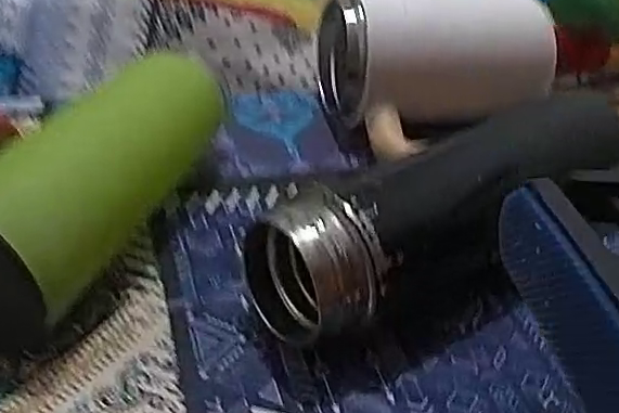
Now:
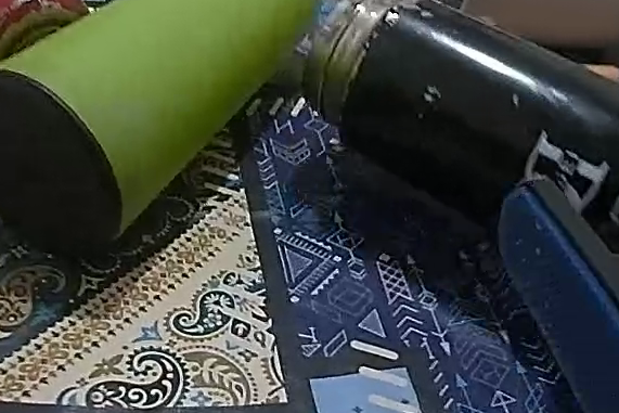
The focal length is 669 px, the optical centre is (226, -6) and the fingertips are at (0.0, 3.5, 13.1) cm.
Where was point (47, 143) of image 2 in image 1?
out of view
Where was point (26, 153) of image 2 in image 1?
out of view
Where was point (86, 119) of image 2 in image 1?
[12, 241]
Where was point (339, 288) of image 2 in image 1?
[243, 364]
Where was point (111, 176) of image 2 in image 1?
[36, 286]
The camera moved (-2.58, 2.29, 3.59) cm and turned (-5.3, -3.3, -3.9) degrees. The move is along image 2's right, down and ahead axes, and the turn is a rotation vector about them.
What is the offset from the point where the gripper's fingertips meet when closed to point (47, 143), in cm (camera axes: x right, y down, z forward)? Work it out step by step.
In image 1: out of view, so can't triangulate
Depth by eye ≈ 17.9 cm
Right of the camera ≈ -5.0 cm
Down from the camera ≈ 4.2 cm
Offset = (right, down, depth) − fingertips = (-5.0, 4.2, 17.9) − (0.0, 3.5, 13.1) = (-5.0, 0.7, 4.8) cm
Between the fingers? no
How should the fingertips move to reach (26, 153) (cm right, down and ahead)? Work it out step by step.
In image 1: out of view, so can't triangulate
Depth by eye ≈ 18.4 cm
Right of the camera ≈ -5.8 cm
Down from the camera ≈ 4.6 cm
Offset = (right, down, depth) − fingertips = (-5.8, 4.6, 18.4) − (0.0, 3.5, 13.1) = (-5.8, 1.1, 5.3) cm
Between the fingers? no
